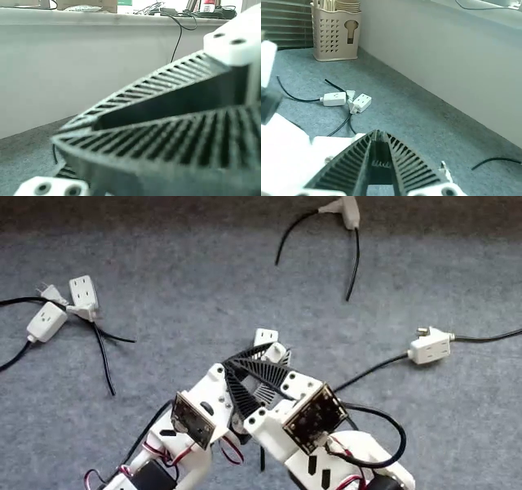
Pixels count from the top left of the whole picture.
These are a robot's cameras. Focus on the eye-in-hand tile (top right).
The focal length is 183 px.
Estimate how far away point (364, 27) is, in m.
0.89
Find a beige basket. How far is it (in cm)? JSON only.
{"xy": [336, 30], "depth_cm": 72.9}
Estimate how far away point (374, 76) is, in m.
0.71
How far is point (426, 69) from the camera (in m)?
0.69
